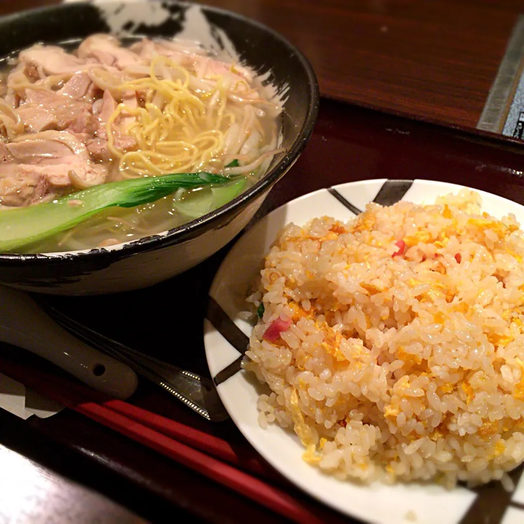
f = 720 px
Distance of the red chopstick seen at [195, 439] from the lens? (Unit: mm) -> 364 millimeters
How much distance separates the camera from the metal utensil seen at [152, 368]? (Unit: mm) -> 394 millimeters
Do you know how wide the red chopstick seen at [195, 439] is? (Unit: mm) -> 9 millimeters
